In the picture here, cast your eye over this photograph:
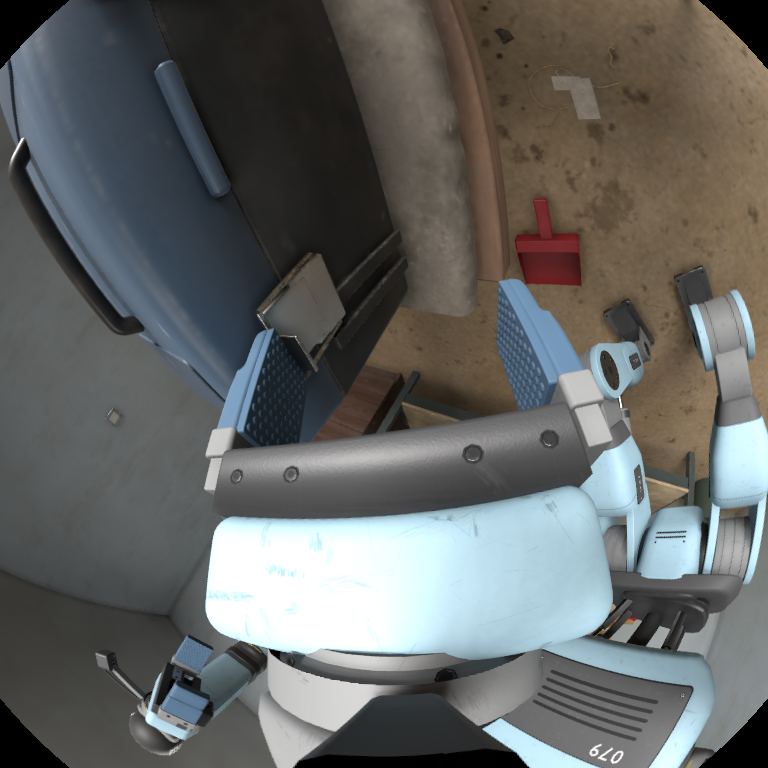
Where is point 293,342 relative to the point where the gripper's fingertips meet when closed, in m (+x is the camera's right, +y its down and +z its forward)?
(-0.043, 0.003, -0.001)

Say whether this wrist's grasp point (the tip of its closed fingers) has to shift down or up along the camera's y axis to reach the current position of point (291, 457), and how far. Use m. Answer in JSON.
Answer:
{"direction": "down", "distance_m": 0.040}

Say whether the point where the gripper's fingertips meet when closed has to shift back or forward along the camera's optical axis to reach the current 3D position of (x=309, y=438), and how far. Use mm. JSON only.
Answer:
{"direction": "forward", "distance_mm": 66}

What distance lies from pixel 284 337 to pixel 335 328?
5.6 cm

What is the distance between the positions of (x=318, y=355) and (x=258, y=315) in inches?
2.03

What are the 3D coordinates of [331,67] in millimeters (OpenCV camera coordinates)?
(-32, -195, 107)

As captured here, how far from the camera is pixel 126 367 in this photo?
1.233 metres

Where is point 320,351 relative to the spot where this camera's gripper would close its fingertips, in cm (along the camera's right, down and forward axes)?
(-4.0, 0.3, 4.0)

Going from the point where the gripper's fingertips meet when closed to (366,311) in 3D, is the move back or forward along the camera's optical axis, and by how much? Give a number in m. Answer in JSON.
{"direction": "forward", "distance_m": 0.077}

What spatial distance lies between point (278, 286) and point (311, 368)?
43 millimetres

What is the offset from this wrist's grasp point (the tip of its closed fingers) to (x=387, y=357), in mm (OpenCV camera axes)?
(19, -142, 1713)

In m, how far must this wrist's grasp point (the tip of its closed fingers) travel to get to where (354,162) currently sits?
0.128

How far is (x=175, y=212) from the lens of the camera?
0.270ft

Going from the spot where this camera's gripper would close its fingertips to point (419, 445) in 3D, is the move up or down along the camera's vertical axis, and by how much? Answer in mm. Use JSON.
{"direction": "down", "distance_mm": 35}

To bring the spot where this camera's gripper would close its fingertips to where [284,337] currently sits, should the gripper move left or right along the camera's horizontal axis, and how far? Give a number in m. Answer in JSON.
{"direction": "left", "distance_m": 0.047}

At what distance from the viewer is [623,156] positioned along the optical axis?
0.443 metres

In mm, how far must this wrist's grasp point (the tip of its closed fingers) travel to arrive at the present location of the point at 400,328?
1455

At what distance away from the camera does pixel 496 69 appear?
430 millimetres

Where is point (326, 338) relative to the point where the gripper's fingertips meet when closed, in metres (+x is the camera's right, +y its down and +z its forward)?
(-0.037, -0.006, 0.046)

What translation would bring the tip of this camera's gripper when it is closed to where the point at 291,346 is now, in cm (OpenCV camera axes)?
(-4.5, 0.4, 0.2)
